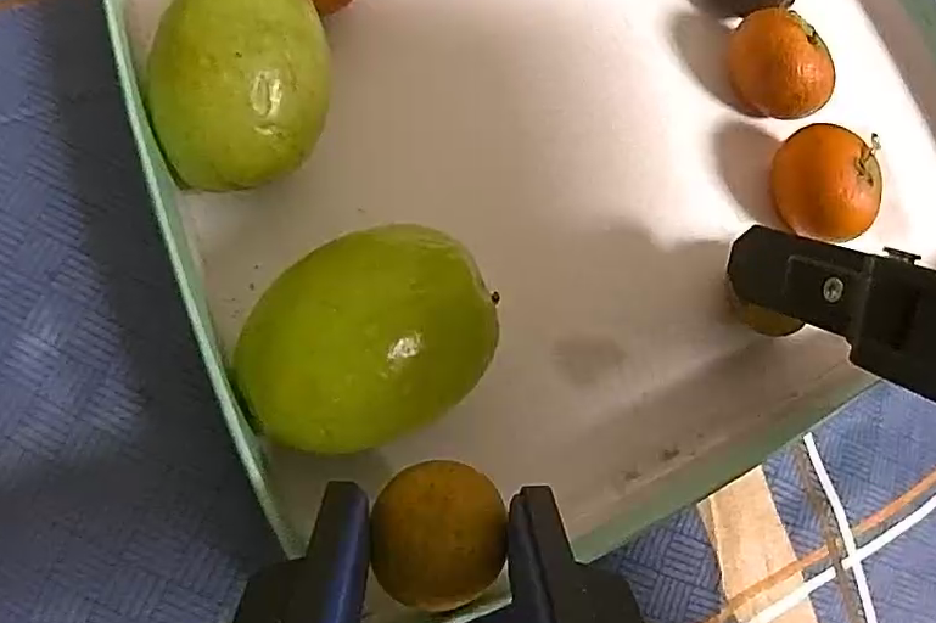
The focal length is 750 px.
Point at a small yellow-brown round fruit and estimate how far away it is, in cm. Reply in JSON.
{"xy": [440, 514], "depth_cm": 11.7}
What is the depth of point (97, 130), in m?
0.159
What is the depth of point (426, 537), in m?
0.116
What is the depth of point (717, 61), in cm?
21.8
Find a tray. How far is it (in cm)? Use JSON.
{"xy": [527, 96], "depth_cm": 19.2}
